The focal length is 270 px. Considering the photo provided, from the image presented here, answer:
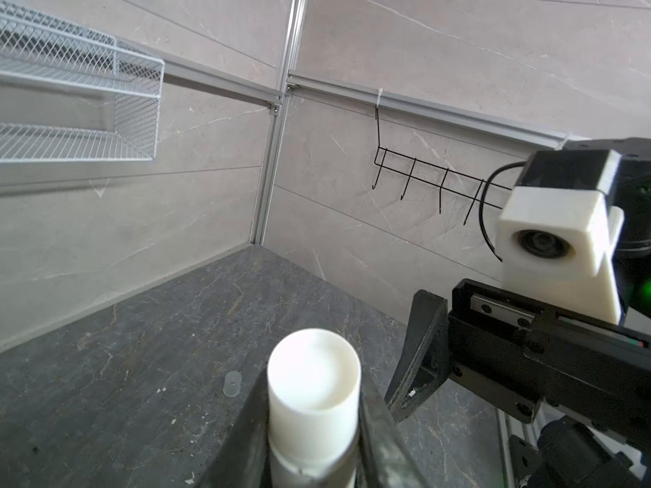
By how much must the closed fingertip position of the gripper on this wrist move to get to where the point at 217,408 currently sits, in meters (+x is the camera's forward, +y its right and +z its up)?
(0.312, -0.157, -0.180)

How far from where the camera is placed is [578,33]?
1.599 feet

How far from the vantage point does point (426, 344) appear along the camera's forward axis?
0.551ft

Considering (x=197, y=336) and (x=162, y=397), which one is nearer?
(x=162, y=397)

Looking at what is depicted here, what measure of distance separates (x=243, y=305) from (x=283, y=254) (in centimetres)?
31.9

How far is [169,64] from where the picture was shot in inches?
17.71

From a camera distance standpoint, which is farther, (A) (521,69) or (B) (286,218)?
(B) (286,218)

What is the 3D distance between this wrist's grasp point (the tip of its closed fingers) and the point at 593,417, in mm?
161

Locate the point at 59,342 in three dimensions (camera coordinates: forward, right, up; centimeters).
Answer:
(42.1, -42.1, -14.5)

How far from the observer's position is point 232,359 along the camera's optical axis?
48.7cm

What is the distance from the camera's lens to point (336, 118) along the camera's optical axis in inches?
28.27

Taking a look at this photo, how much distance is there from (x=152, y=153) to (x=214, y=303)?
0.319 m

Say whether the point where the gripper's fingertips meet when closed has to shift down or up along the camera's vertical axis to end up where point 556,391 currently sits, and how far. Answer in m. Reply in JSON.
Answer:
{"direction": "down", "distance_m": 0.030}

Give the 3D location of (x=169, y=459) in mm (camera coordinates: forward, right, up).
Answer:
(342, -193, -248)

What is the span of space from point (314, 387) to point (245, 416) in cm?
2.6

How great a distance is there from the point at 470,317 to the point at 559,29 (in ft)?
1.996

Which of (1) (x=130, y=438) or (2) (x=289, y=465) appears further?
(1) (x=130, y=438)

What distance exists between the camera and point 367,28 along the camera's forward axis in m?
0.629

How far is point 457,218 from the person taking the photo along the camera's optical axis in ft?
2.143

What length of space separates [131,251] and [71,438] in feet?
1.017

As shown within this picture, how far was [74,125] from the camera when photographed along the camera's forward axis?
385 mm

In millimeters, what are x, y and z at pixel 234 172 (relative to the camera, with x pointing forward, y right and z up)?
(721, -248, 183)

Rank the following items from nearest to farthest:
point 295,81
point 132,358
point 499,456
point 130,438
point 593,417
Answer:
1. point 593,417
2. point 130,438
3. point 132,358
4. point 499,456
5. point 295,81

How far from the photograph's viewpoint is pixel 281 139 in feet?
2.635

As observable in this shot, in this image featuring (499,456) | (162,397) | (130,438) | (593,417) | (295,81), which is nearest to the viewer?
(593,417)

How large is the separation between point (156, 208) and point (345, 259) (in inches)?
19.73

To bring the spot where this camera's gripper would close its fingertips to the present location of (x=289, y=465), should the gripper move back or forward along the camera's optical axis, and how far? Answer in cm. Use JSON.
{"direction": "back", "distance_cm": 2.9}
